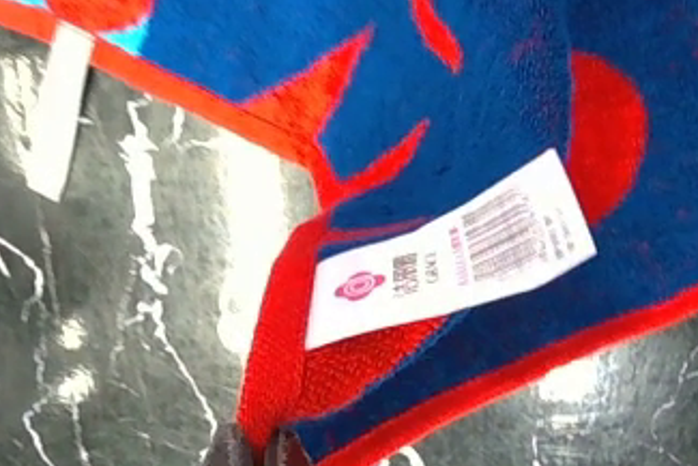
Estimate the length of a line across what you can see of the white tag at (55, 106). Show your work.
Actual size: about 5.9 cm
Edges: (39, 191), (72, 26)
Size in pixels = sqrt((72 - 39)^2 + (191 - 26)^2) = 168 px
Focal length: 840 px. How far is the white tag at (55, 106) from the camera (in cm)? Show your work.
Distance = focal length * actual size / size in pixels = 840 * 5.9 / 168 = 29.5 cm
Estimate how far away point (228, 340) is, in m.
0.300
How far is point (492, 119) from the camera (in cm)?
22.1
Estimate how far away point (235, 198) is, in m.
0.277
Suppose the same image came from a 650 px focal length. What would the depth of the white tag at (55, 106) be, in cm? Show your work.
Distance = focal length * actual size / size in pixels = 650 * 5.9 / 168 = 22.8 cm
